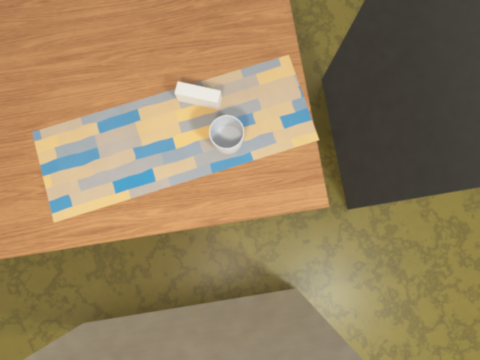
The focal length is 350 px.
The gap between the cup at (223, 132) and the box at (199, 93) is 0.04 metres.
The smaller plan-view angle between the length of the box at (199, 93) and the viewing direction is 77°.
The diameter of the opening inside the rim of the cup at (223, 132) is 0.07 metres.
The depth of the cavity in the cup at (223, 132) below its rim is 0.06 metres.
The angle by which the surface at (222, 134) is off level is 0°.
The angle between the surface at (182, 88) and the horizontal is 0°.
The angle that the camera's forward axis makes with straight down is 8°.
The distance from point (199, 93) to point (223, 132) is 0.10 metres.
